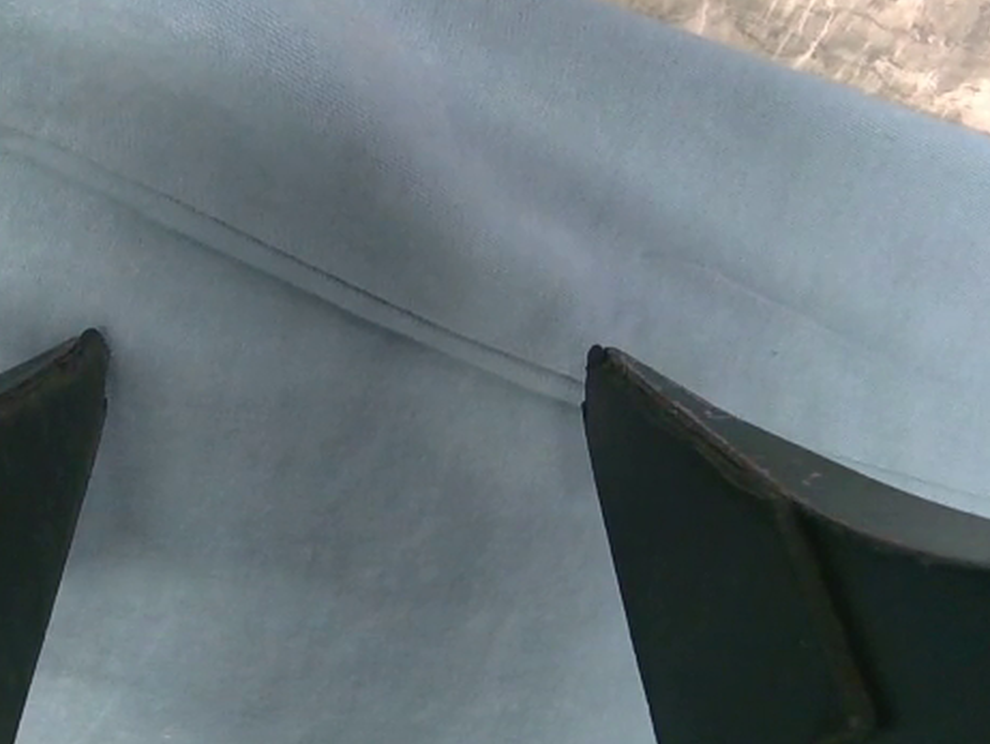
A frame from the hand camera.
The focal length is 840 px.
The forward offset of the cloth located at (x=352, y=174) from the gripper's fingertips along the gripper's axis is 1.2 in.
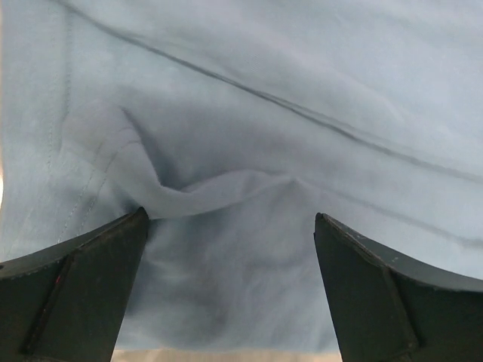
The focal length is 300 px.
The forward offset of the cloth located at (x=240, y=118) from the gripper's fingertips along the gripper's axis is 1.6 in.
